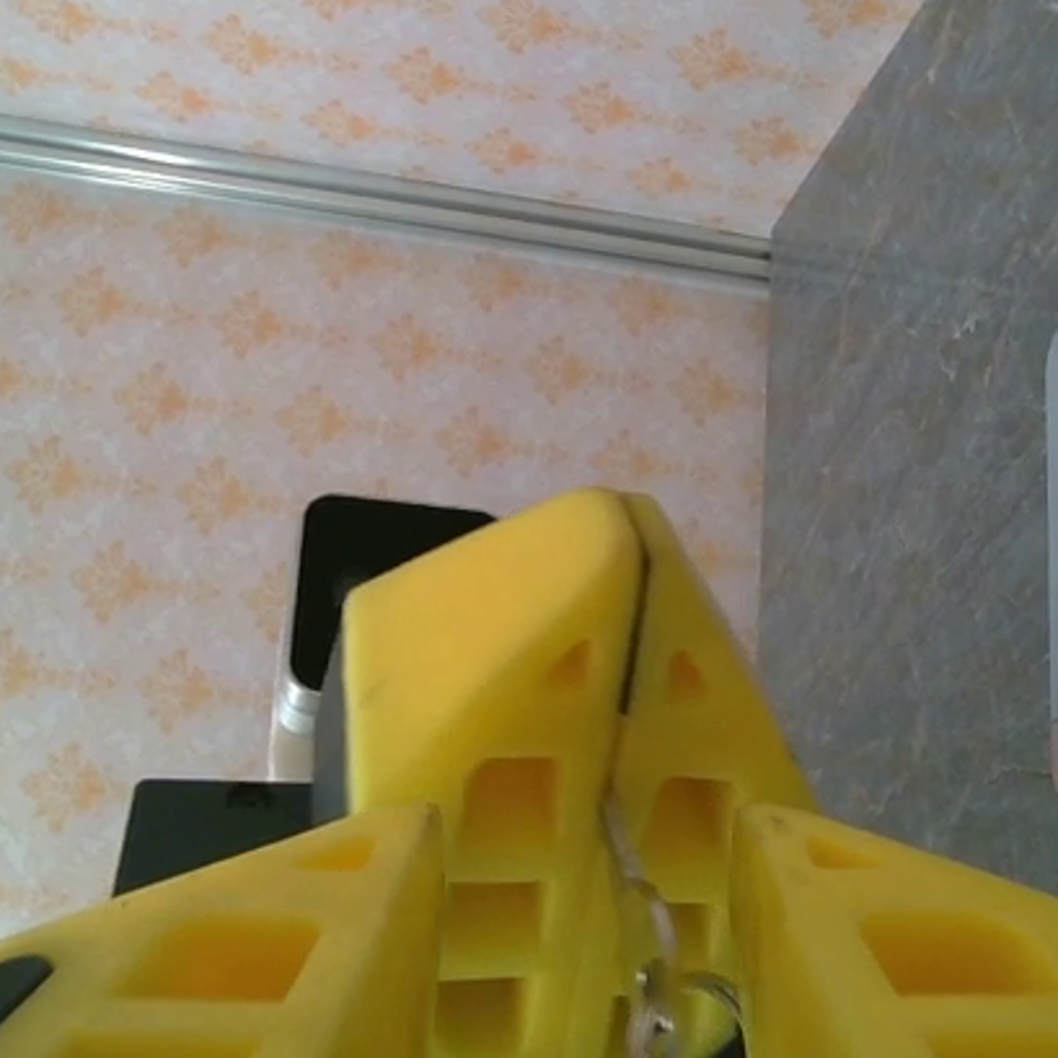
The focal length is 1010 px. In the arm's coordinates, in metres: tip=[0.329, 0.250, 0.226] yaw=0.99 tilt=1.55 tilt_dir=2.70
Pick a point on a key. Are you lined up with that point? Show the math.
Key: pixel (658, 917)
Where the gripper would land if it went straight down: (625, 854)
Offset right in the image ≈ -0.006 m (measured parallel to the ground, though from here the point appears right of the landing spot)
Offset up in the image ≈ -0.002 m
Image right, in the arm's axes = (cos(yaw), sin(yaw)) = (cos(0.99), sin(0.99)) = (0.549, 0.836)
Image up, in the arm's axes = (-sin(yaw), cos(yaw)) = (-0.836, 0.549)
Move = offset right * image right + offset up * image up = -0.006 * (0.549, 0.836) + (-0.002) * (-0.836, 0.549) = (-0.002, -0.006) m
Target = tip + move = (0.329, 0.250) + (-0.002, -0.006) = (0.327, 0.244) m
Length of the move = sqrt((-0.002)^2 + (-0.006)^2) = 0.006 m
Lined up (within 0.02 m)? 0.006 < 0.02, so yes
